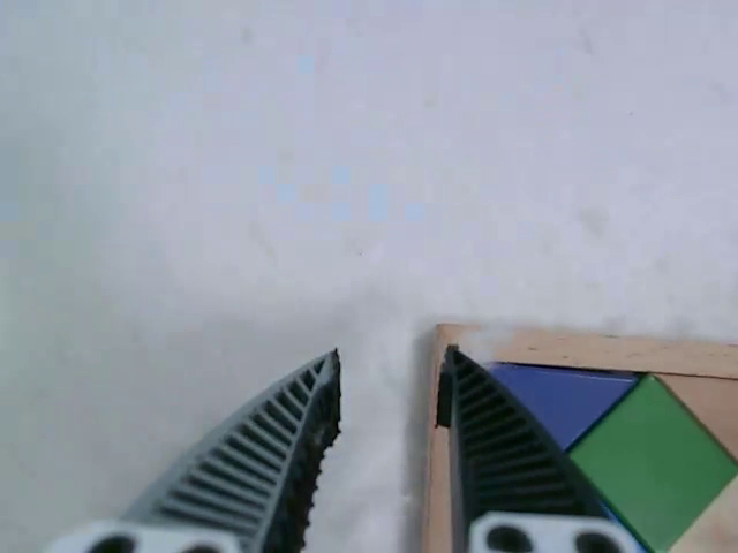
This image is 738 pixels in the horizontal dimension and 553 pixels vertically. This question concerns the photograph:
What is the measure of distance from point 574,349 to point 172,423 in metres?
0.108

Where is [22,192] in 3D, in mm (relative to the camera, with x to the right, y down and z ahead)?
(-96, -22, 151)

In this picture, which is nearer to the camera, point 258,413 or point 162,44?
point 258,413

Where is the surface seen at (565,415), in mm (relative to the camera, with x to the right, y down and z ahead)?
(53, 37, 133)

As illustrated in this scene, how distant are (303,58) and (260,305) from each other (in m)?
0.078

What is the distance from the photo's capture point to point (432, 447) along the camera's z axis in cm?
13.5

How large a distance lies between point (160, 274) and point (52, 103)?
0.208 feet

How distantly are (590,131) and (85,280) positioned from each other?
155mm

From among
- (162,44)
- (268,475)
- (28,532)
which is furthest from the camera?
(162,44)

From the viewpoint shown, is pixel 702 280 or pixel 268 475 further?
pixel 702 280

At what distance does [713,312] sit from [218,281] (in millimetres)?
142

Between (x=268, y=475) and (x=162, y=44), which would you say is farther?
(x=162, y=44)

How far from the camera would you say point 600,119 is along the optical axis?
6.41 inches

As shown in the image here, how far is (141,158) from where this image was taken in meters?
0.155

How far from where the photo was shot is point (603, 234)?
155 mm

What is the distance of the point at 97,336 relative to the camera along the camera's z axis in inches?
5.66

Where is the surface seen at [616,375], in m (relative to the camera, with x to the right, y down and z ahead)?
(0.067, 0.027, 0.137)

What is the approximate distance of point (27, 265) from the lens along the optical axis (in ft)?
0.483

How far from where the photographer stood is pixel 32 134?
0.155 metres

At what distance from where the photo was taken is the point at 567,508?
85 millimetres

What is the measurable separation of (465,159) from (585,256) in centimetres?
4.5

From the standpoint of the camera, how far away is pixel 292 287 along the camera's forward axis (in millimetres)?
148

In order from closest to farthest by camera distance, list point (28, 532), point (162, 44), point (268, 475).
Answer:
point (268, 475)
point (28, 532)
point (162, 44)
